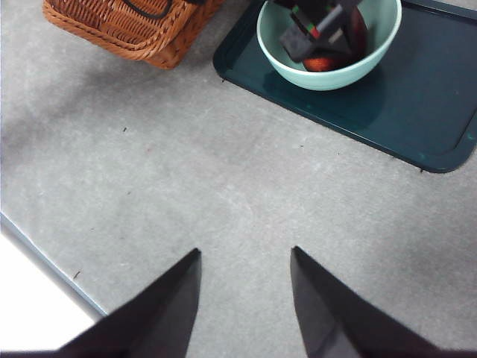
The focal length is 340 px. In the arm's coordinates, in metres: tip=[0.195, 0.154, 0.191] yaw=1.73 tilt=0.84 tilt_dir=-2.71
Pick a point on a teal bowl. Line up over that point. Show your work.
Teal bowl: at (381, 14)
Where the gripper would land: (304, 300)
Gap right in the image ≈ 0.089 m
Gap up in the image ≈ 0.228 m
Image right, in the arm's axes = (cos(yaw), sin(yaw)) = (cos(1.73), sin(1.73)) = (-0.159, 0.987)
Image up, in the arm's axes = (-sin(yaw), cos(yaw)) = (-0.987, -0.159)
Move = gap right × image right + gap up × image up = 0.089 × (-0.159, 0.987) + 0.228 × (-0.987, -0.159) = (-0.239, 0.052) m
New position = tip + move = (0.195, 0.154) + (-0.239, 0.052) = (-0.044, 0.206) m
Distance to move = √((-0.239)² + 0.052²) = 0.245 m
Lined up before the move (within 0.02 m)? 0.245 ≥ 0.02, so no
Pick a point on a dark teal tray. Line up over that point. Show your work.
Dark teal tray: at (411, 110)
Where the gripper would land: (304, 300)
Gap right in the image ≈ 0.106 m
Gap up in the image ≈ 0.156 m
Image right, in the arm's axes = (cos(yaw), sin(yaw)) = (cos(1.73), sin(1.73)) = (-0.159, 0.987)
Image up, in the arm's axes = (-sin(yaw), cos(yaw)) = (-0.987, -0.159)
Move = gap right × image right + gap up × image up = 0.106 × (-0.159, 0.987) + 0.156 × (-0.987, -0.159) = (-0.171, 0.080) m
New position = tip + move = (0.195, 0.154) + (-0.171, 0.080) = (0.024, 0.234) m
Distance to move = √((-0.171)² + 0.080²) = 0.189 m
Lined up before the move (within 0.02 m)? 0.189 ≥ 0.02, so no
